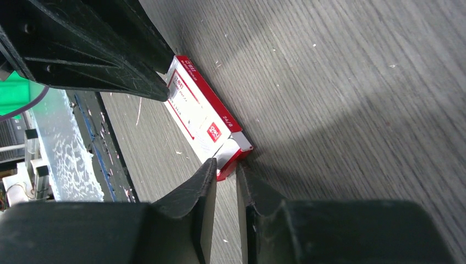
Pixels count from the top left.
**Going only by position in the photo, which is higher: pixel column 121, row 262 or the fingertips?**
the fingertips

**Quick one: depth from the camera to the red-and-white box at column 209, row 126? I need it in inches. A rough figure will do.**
about 6 inches

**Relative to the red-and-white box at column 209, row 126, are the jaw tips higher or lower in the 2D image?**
lower

